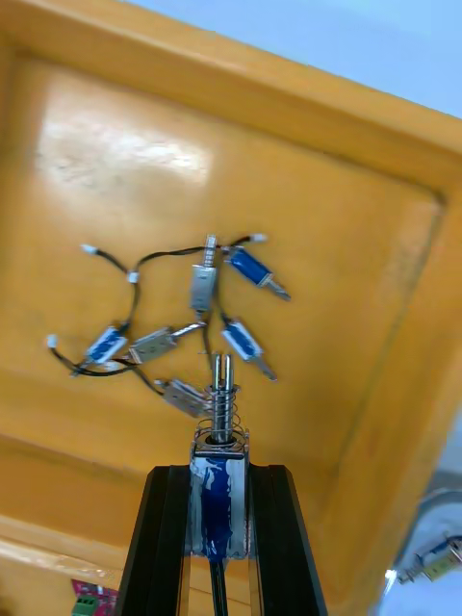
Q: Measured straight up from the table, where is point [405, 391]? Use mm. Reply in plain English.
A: Relative to the table, the height of point [405, 391] is 34 mm.
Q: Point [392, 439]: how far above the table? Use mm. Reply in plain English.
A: Measured up from the table, point [392, 439] is at 42 mm.
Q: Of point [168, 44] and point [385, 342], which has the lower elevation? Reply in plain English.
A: Of point [168, 44] and point [385, 342], point [385, 342] is lower.
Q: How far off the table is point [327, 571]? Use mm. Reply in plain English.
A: Measured up from the table, point [327, 571] is at 42 mm.
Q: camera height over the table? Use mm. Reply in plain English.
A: The camera is 264 mm above the table.
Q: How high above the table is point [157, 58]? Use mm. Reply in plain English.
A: Measured up from the table, point [157, 58] is at 44 mm.
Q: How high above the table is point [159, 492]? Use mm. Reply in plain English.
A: Relative to the table, the height of point [159, 492] is 183 mm.
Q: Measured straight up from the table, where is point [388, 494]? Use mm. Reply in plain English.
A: Relative to the table, the height of point [388, 494] is 59 mm.
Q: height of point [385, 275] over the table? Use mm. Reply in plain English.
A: Relative to the table, the height of point [385, 275] is 0 mm.
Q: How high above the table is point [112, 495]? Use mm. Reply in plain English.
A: Relative to the table, the height of point [112, 495] is 25 mm.
